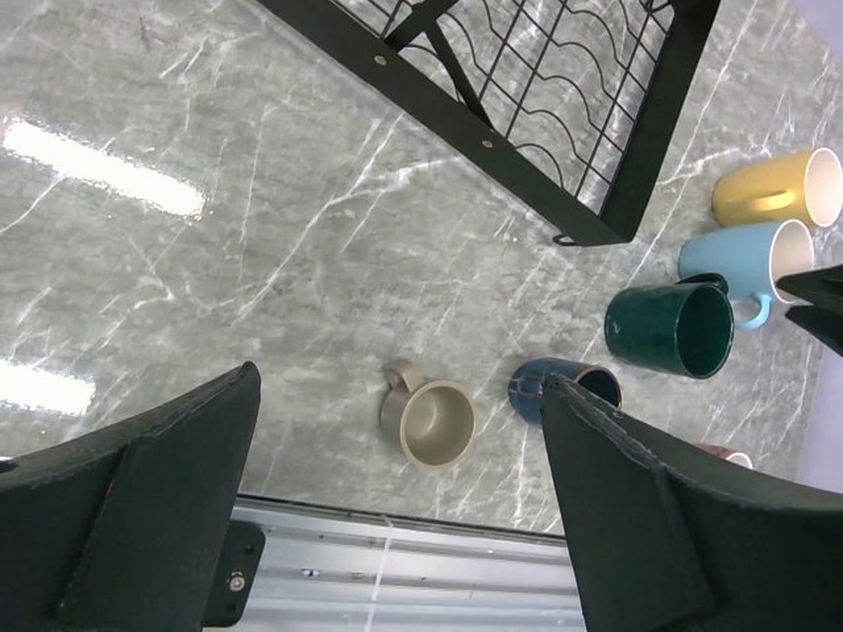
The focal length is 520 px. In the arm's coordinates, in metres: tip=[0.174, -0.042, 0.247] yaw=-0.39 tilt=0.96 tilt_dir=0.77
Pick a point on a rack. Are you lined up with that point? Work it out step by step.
Rack: at (557, 95)
Where the gripper would land if lowered straight down: (243, 333)
Offset right in the image ≈ 0.267 m
Offset up in the image ≈ 0.210 m
Image right, in the arm's axes = (cos(yaw), sin(yaw)) = (cos(-0.39), sin(-0.39)) = (0.925, -0.380)
Image up, in the arm's axes = (-sin(yaw), cos(yaw)) = (0.380, 0.925)
Move = offset right · image right + offset up · image up = 0.267 · (0.925, -0.380) + 0.210 · (0.380, 0.925) = (0.327, 0.093) m
New position = tip + move = (0.174, -0.042) + (0.327, 0.093) = (0.501, 0.051) m
Distance to move = √(0.327² + 0.093²) = 0.340 m
Lined up (within 0.02 m)? 0.340 ≥ 0.02, so no
